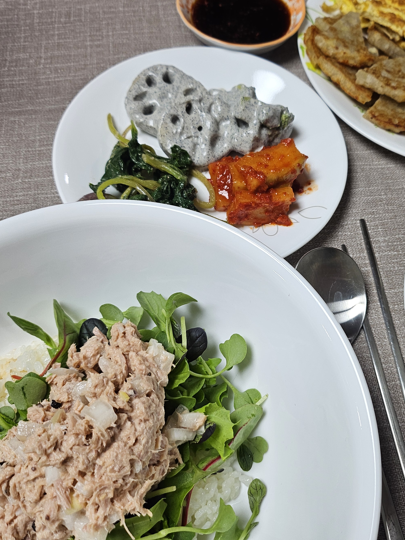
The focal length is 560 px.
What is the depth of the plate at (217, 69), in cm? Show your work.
Opposite edges: (62, 115), (346, 184)
Actual size ≈ 17.6 cm
Size in the image = sqrt((346 - 62)^2 + (184 - 115)^2) = 292 px
Depth = focal length * actual size / size in the image = 560 * 17.6 / 292 = 33.8 cm
